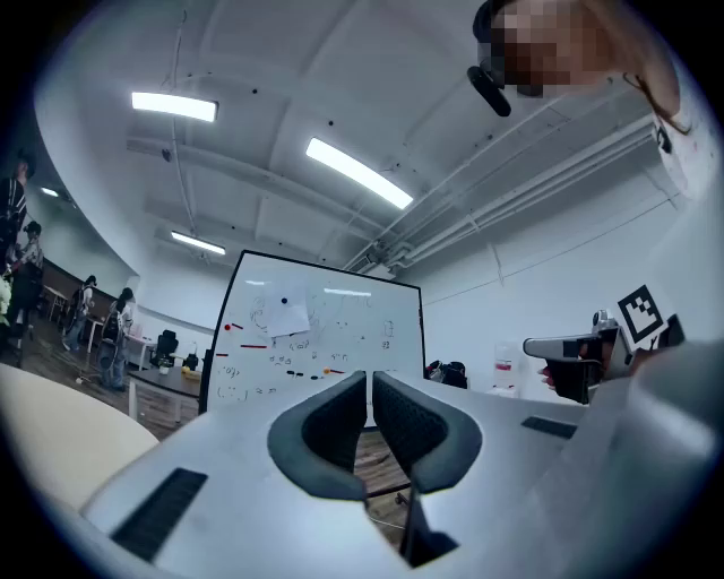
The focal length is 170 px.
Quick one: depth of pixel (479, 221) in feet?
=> Somewhere near 6.1 feet.
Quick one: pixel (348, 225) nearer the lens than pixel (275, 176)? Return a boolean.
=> false
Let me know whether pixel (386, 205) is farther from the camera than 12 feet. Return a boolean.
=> false
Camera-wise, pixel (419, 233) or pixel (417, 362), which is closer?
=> That would be pixel (417, 362).
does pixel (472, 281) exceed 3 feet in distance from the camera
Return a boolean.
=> true
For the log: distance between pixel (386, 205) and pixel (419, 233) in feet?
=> The distance is about 2.6 feet.
